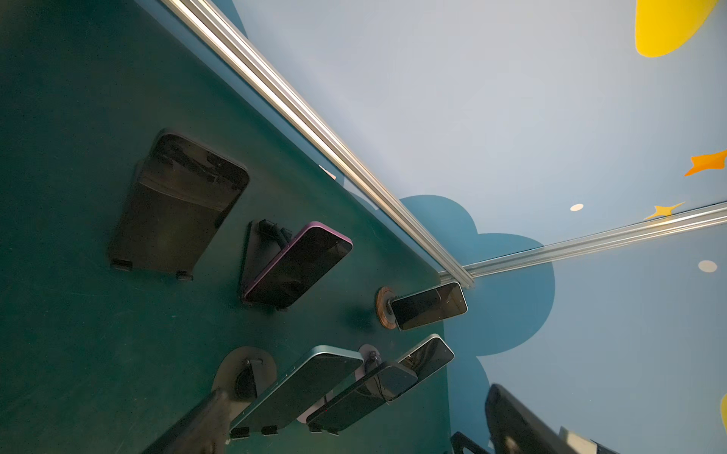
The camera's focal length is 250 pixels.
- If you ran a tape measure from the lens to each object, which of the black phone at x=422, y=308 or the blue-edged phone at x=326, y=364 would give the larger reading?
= the black phone
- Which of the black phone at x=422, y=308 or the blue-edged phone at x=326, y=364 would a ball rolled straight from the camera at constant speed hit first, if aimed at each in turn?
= the blue-edged phone
